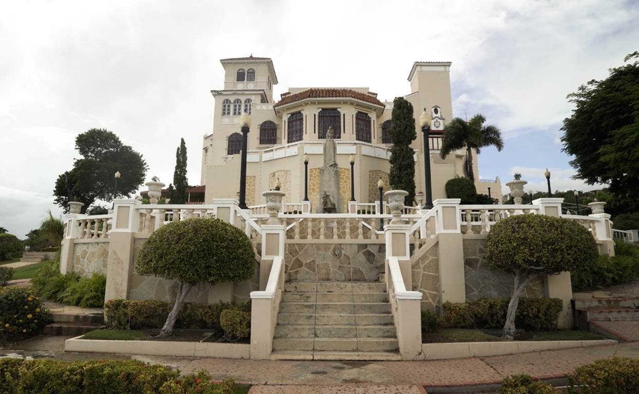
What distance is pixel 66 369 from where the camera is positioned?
4930 mm

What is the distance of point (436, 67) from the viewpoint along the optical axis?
111 ft

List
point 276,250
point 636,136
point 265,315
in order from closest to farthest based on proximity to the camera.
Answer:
point 265,315 → point 276,250 → point 636,136

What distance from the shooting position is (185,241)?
7.71 meters

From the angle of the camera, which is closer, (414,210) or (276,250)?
(276,250)

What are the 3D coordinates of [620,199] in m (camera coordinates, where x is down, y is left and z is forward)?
(0.17, -18.52, 22.41)

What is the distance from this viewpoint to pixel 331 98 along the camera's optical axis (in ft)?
96.5

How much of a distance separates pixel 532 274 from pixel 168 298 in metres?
8.66

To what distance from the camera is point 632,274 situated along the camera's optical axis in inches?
407

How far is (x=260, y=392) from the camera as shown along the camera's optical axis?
537 cm

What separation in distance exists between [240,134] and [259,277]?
95.5ft

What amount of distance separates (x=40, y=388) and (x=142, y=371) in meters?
1.40

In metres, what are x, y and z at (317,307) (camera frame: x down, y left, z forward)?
(2.55, 0.04, 8.41)

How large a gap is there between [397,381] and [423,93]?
31.5 meters

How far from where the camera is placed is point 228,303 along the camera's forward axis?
8.66 m

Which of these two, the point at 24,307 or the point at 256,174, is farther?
the point at 256,174

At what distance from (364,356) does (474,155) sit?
3188 cm

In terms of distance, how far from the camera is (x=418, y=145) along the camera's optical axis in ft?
105

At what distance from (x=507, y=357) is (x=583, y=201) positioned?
4431cm

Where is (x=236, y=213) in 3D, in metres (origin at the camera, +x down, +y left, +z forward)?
(0.45, 2.24, 9.81)

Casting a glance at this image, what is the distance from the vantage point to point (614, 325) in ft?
26.3

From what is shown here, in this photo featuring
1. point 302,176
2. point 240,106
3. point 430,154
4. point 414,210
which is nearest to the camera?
point 414,210

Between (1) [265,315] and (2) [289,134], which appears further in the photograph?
(2) [289,134]
